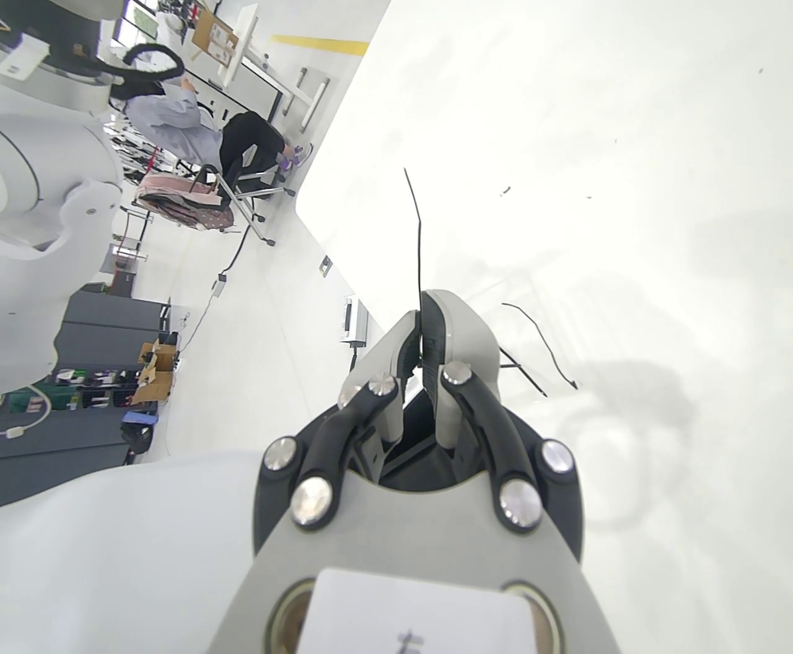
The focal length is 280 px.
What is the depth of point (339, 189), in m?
0.50
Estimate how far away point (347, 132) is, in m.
0.52
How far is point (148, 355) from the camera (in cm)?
365.7
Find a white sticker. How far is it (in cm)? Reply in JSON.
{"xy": [356, 612], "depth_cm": 4.4}
